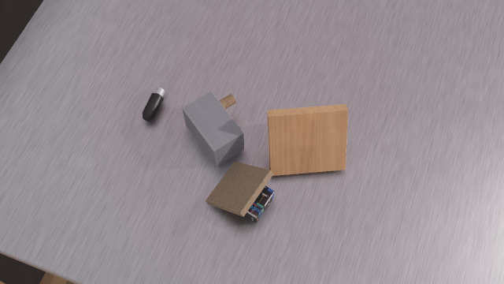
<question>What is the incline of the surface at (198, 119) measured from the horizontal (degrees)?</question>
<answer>0°.</answer>
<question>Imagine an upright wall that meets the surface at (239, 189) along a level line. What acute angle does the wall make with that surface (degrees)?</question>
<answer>52°.</answer>
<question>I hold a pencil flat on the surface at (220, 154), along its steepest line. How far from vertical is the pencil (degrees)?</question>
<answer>0°.</answer>
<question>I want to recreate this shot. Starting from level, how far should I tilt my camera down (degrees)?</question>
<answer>65°.</answer>
